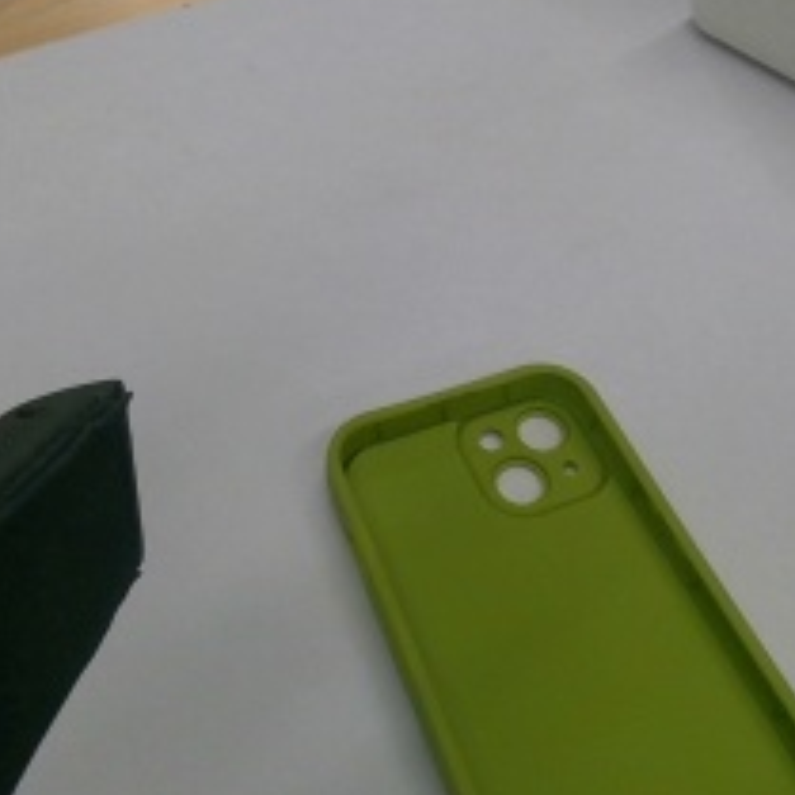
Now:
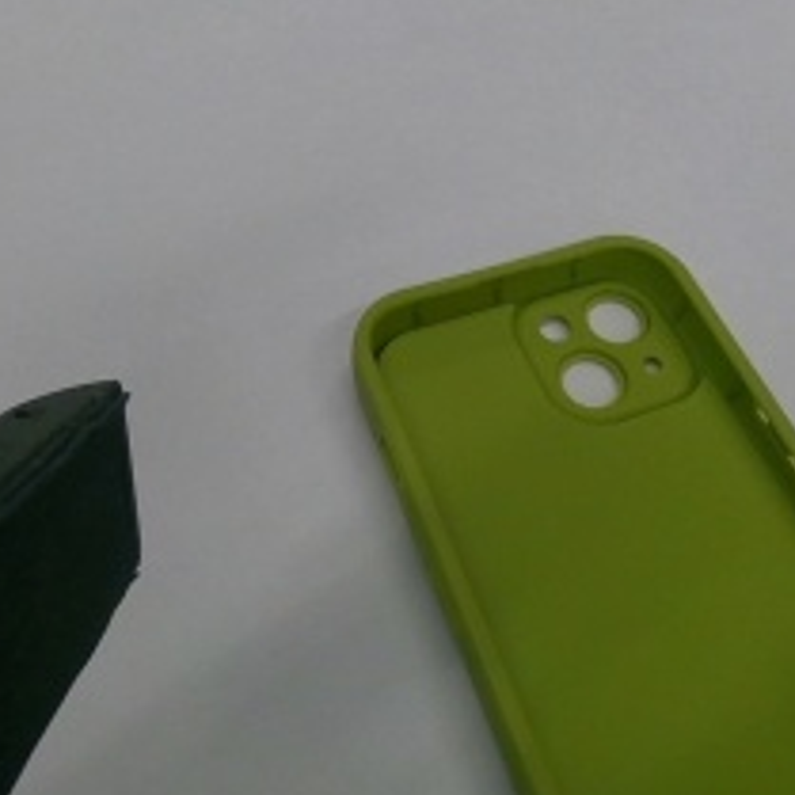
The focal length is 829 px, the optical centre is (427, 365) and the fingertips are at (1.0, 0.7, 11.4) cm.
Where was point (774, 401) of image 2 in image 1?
[663, 497]
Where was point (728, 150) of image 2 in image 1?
[635, 289]
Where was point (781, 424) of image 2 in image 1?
[669, 516]
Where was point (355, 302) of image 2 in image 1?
[328, 423]
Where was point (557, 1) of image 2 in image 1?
[495, 167]
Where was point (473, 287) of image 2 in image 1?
[424, 408]
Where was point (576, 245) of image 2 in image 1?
[508, 371]
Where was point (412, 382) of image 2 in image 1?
[374, 485]
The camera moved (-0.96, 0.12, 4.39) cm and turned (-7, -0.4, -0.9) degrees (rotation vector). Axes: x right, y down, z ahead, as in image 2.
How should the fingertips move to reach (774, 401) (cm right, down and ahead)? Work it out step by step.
In image 1: (663, 497)
Lens distortion: small
Corrected for the turn = (663, 497) rotated by (7, 0.4, 0.9) degrees = (665, 398)
Parallax in x = 665 - 774 = -109 px
Pixels from centre = 665 - 427 = 238 px
Depth = (focal length · move right - pixels from centre · move ahead) / parallax = (829 · (-0.96) - 238 · 4.39) / (-109) = (-795.84 - 1044.82) / (-109) = -1840.66 / (-109) = 16.9 cm
Right of the camera = (x - centre x) · depth / focal length = (774 - 427) · 16.9 / 829 = 7.1 cm
Down from the camera = (y - centre y) · depth / focal length = (401 - 365) · 16.9 / 829 = 0.7 cm
Offset = (right, down, depth) - fingertips = (7.1, 0.7, 16.9) - (1.0, 0.7, 11.4) = (6.1, 0.0, 5.5) cm
If I closed now, would that point be between the fingertips? no
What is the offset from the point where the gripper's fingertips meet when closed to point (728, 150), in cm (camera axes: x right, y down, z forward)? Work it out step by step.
In image 1: (635, 289)
Lens distortion: small
Corrected for the turn = (635, 289) rotated by (7, 0.4, 0.9) degrees = (647, 188)
Parallax in x = 647 - 728 = -81 px
Pixels from centre = 647 - 427 = 220 px
Depth = (focal length · move right - pixels from centre · move ahead) / parallax = (829 · (-0.96) - 220 · 4.39) / (-81) = (-795.84 - 965.8) / (-81) = -1761.64 / (-81) = 21.7 cm
Right of the camera = (x - centre x) · depth / focal length = (728 - 427) · 21.7 / 829 = 7.9 cm
Down from the camera = (y - centre y) · depth / focal length = (150 - 365) · 21.7 / 829 = -5.6 cm
Offset = (right, down, depth) - fingertips = (7.9, -5.6, 21.7) - (1.0, 0.7, 11.4) = (6.9, -6.3, 10.3) cm
If I closed now, would that point be between the fingertips? no
